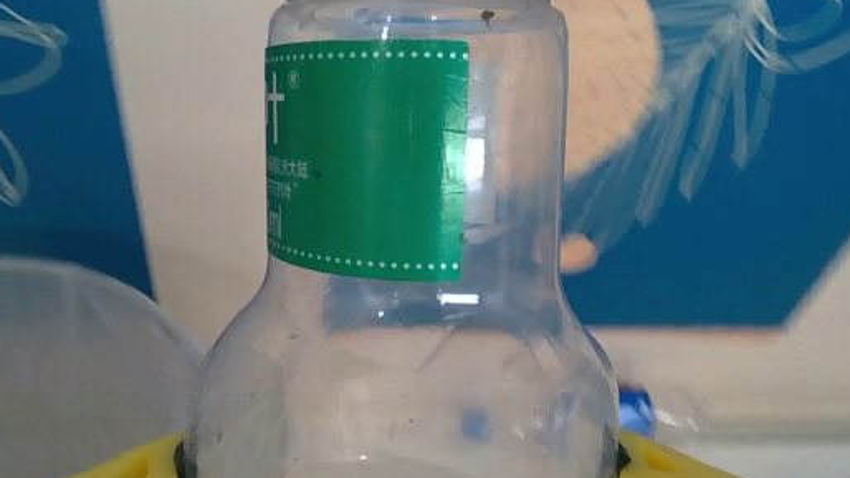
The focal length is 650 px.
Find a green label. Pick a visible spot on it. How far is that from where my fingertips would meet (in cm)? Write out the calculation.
Where the fingertips would meet: pixel (395, 474), depth ≈ 9.4 cm
Green label: pixel (367, 116), depth ≈ 7.2 cm
Ahead = object depth - fingertip depth = 7.2 - 9.4 = -2.2 cm
Right of the fingertips ≈ -0.3 cm
Down from the fingertips ≈ -4.8 cm
Total distance = √(ahead² + right² + down²) = √((-2.2)² + (-0.3)² + (-4.8)²) = 5.3 cm
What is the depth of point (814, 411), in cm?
67.4
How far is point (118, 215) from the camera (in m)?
0.44
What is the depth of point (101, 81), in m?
0.37
